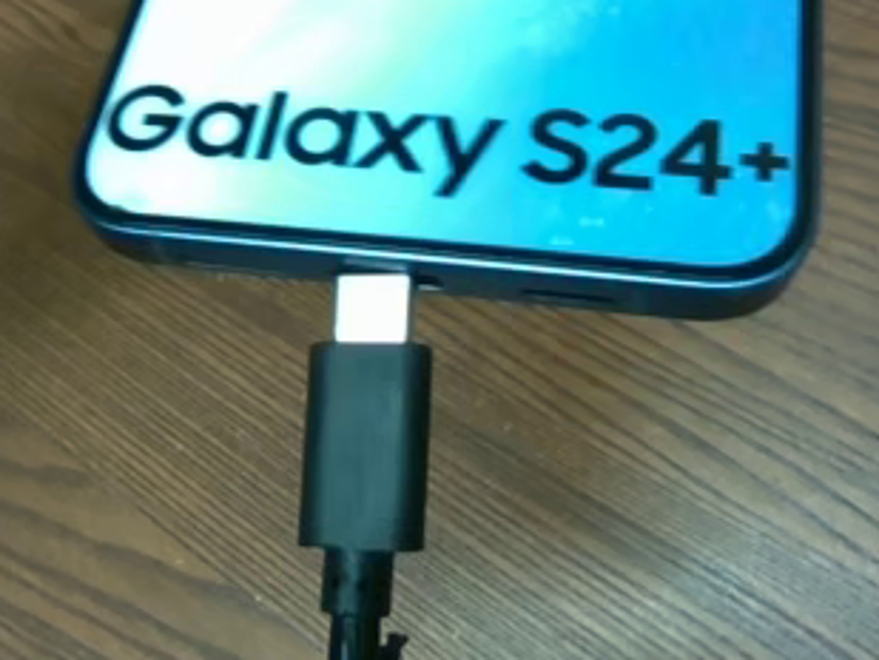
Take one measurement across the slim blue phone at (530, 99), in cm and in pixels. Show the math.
Actual size ≈ 7.3 cm
Edges: (103, 99), (814, 99)
Apparent size = 814 − 103 = 711 px
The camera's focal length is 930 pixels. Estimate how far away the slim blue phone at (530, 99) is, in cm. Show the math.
Distance = focal length × actual size ÷ apparent size = 930 × 7.3 ÷ 711 = 9.5 cm
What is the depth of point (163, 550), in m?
0.329
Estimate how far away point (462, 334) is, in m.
0.325
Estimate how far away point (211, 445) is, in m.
0.336
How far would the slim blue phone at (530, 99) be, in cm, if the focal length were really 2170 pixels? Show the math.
Distance = focal length × actual size ÷ apparent size = 2170 × 7.3 ÷ 711 = 22.3 cm
